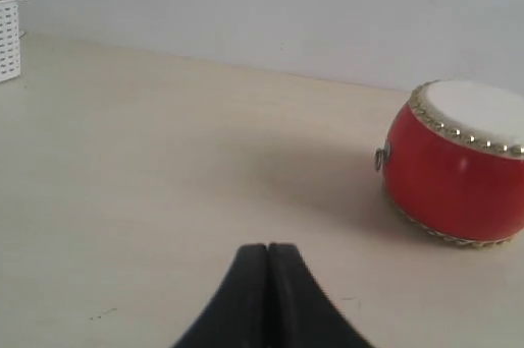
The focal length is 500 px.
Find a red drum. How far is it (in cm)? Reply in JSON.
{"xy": [469, 160], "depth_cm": 37.3}
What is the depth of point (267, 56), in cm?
68.0
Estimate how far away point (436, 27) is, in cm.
63.5
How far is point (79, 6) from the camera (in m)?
0.670
